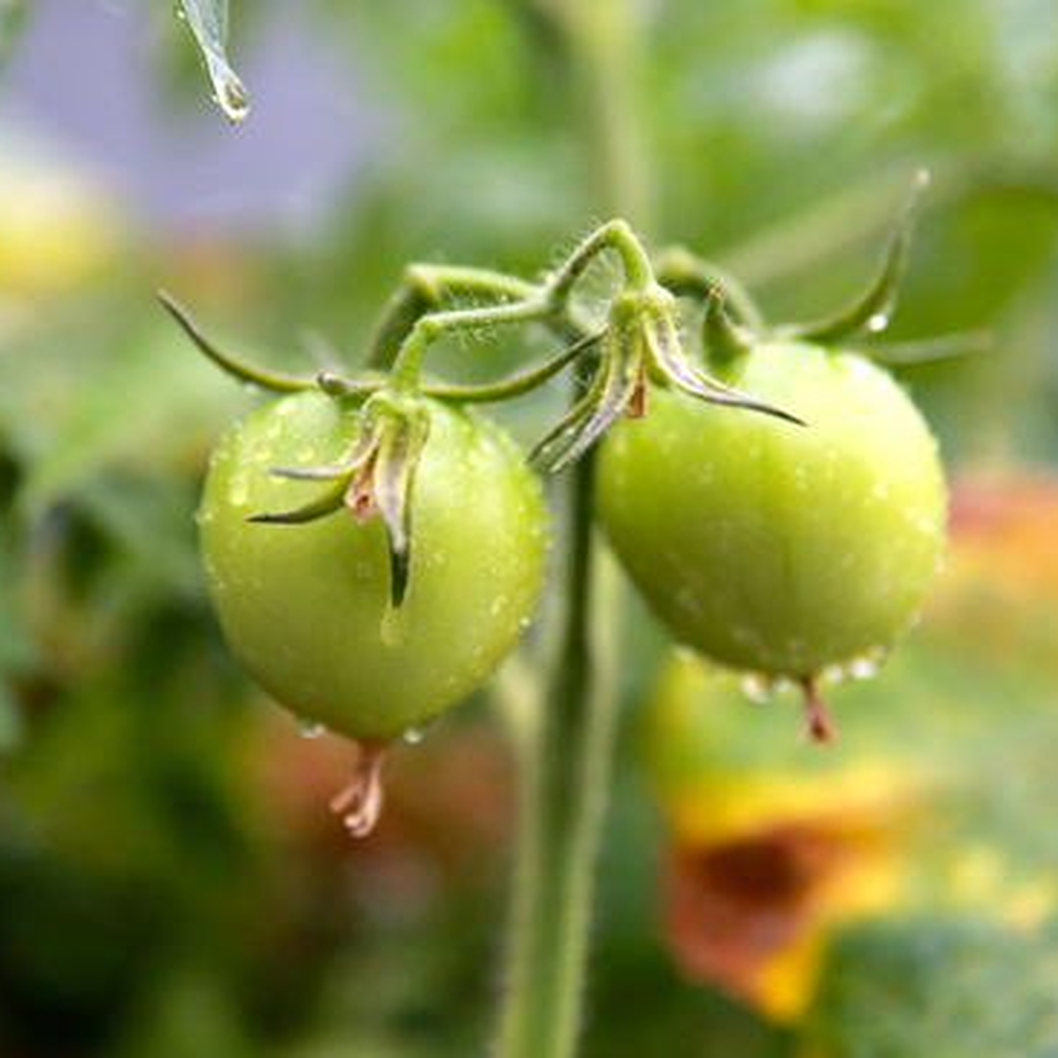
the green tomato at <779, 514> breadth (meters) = 0.04
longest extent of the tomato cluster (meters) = 0.08
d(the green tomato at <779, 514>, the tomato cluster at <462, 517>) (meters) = 0.04
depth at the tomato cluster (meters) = 0.23
